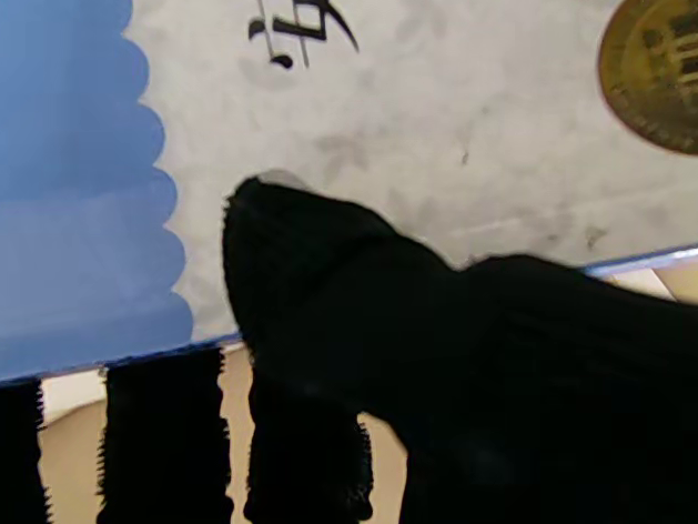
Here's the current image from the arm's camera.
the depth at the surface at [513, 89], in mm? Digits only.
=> 87
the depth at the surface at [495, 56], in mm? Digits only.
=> 88
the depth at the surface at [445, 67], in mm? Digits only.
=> 88
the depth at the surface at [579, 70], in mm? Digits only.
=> 87
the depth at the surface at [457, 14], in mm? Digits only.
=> 88
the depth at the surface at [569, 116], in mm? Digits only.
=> 86
